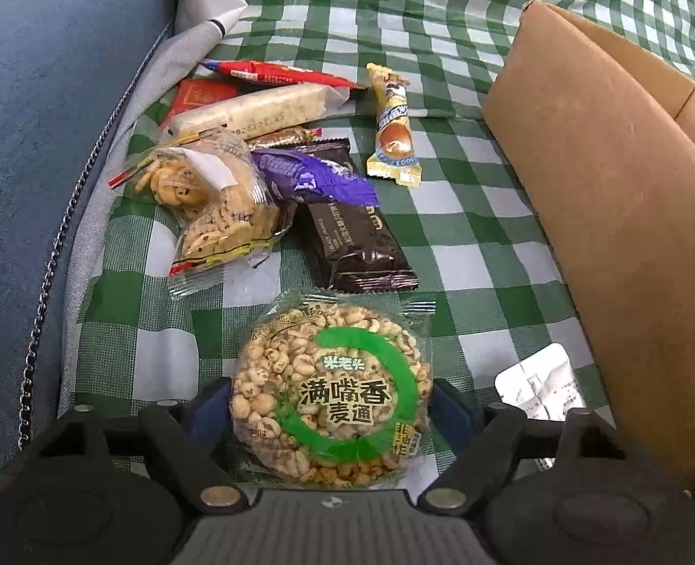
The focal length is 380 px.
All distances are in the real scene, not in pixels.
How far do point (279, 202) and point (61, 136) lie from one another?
0.13 meters

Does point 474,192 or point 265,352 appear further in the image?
point 474,192

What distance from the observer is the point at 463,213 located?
9.79 inches

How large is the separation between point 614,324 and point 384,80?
240 mm

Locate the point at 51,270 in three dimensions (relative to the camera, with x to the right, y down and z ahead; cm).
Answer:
(-14.5, -0.7, 14.7)

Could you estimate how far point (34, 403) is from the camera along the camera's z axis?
11.6 centimetres

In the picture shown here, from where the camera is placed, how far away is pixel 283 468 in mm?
118

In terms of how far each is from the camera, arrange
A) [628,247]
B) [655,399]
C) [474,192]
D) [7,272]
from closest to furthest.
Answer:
[7,272]
[655,399]
[628,247]
[474,192]

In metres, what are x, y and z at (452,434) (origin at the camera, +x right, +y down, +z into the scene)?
(0.033, 0.047, 0.109)

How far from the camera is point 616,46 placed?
236 millimetres

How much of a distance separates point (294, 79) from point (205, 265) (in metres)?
0.18

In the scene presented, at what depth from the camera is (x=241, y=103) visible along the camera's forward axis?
0.745 ft

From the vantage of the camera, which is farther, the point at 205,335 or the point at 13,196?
the point at 205,335

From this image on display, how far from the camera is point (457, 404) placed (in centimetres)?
11.1

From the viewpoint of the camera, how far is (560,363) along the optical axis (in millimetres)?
165

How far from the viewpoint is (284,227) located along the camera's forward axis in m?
0.20

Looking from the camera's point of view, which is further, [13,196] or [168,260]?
[168,260]

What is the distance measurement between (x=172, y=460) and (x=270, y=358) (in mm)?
63

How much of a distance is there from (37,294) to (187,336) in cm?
7.8

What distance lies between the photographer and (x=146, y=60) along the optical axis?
26.9 centimetres

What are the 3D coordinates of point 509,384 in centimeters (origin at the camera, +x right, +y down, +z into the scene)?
(7.7, 4.8, 16.7)

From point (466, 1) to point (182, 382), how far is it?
553mm

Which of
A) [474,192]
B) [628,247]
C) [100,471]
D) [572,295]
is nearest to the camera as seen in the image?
[100,471]
